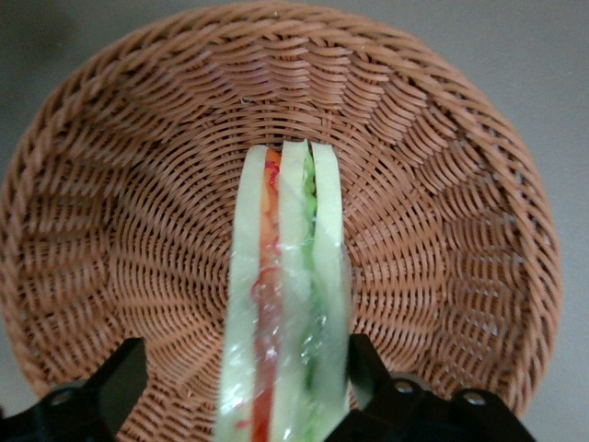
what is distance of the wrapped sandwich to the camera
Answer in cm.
13.4
